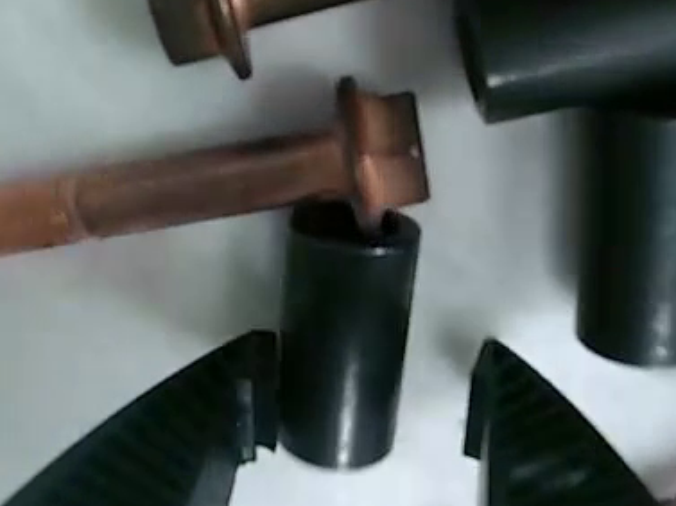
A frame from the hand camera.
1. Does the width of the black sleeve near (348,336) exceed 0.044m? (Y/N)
N
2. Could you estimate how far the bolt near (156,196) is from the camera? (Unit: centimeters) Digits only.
13.6
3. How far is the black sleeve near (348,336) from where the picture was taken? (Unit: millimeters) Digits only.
132
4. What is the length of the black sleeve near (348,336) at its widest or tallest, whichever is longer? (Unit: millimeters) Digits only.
44
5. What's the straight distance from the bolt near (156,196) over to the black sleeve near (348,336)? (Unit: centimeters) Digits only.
4.0
